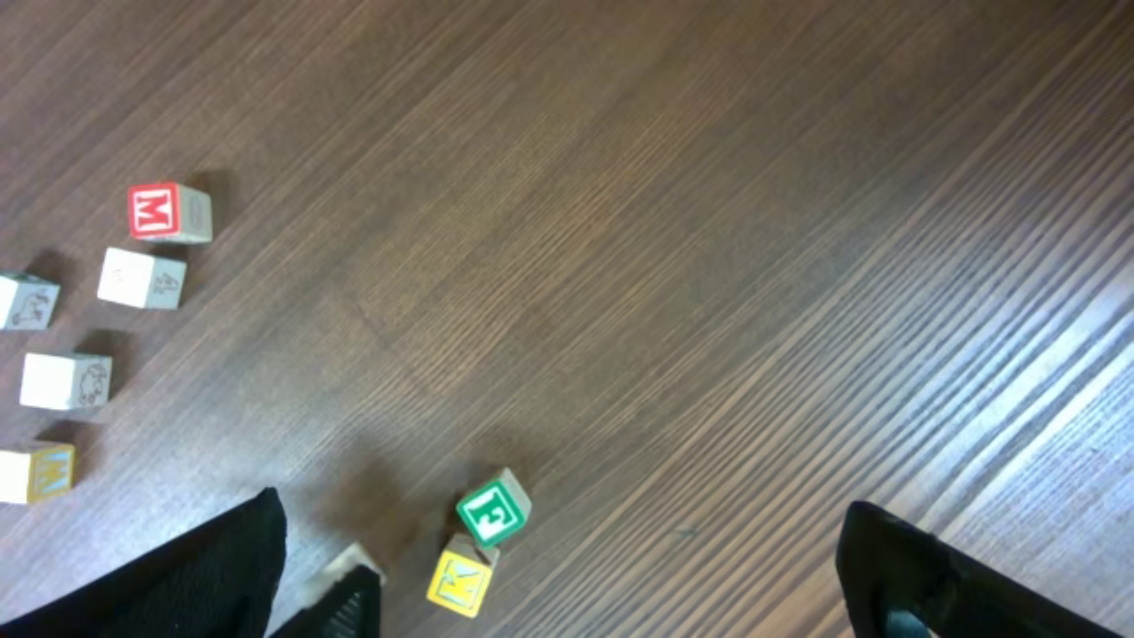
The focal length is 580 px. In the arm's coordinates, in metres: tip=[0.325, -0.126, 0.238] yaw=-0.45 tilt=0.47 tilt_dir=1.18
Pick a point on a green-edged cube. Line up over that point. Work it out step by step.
Green-edged cube: pixel (493, 507)
Spot straight below the gripper: (577, 393)
Offset right in the image ≈ -0.046 m
Offset up in the image ≈ -0.061 m
Image right, in the arm's axes = (cos(yaw), sin(yaw)) = (cos(-0.45), sin(-0.45)) = (0.900, -0.435)
Image up, in the arm's axes = (-sin(yaw), cos(yaw)) = (0.435, 0.900)
Move = offset right × image right + offset up × image up = -0.046 × (0.900, -0.435) + (-0.061) × (0.435, 0.900) = (-0.068, -0.035) m
Target = tip + move = (0.325, -0.126) + (-0.068, -0.035) = (0.257, -0.161) m
Length of the move = √((-0.068)² + (-0.035)²) = 0.076 m
Lined up before the move (within 0.02 m)? 0.076 ≥ 0.02, so no
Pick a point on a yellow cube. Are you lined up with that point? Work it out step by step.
Yellow cube: pixel (466, 564)
Spot straight below the gripper: (577, 393)
Offset right in the image ≈ -0.061 m
Offset up in the image ≈ -0.093 m
Image right, in the arm's axes = (cos(yaw), sin(yaw)) = (cos(-0.45), sin(-0.45)) = (0.900, -0.435)
Image up, in the arm's axes = (-sin(yaw), cos(yaw)) = (0.435, 0.900)
Move = offset right × image right + offset up × image up = -0.061 × (0.900, -0.435) + (-0.093) × (0.435, 0.900) = (-0.095, -0.057) m
Target = tip + move = (0.325, -0.126) + (-0.095, -0.057) = (0.230, -0.183) m
Length of the move = √((-0.095)² + (-0.057)²) = 0.111 m
Lined up (within 0.02 m)? 0.111 ≥ 0.02, so no
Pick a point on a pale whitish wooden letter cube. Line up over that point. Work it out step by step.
Pale whitish wooden letter cube: pixel (144, 280)
Spot straight below the gripper: (577, 393)
Offset right in the image ≈ -0.253 m
Offset up in the image ≈ 0.064 m
Image right, in the arm's axes = (cos(yaw), sin(yaw)) = (cos(-0.45), sin(-0.45)) = (0.900, -0.435)
Image up, in the arm's axes = (-sin(yaw), cos(yaw)) = (0.435, 0.900)
Move = offset right × image right + offset up × image up = -0.253 × (0.900, -0.435) + 0.064 × (0.435, 0.900) = (-0.200, 0.168) m
Target = tip + move = (0.325, -0.126) + (-0.200, 0.168) = (0.125, 0.042) m
Length of the move = √((-0.200)² + 0.168²) = 0.261 m
Lined up before the move (within 0.02 m)? 0.261 ≥ 0.02, so no
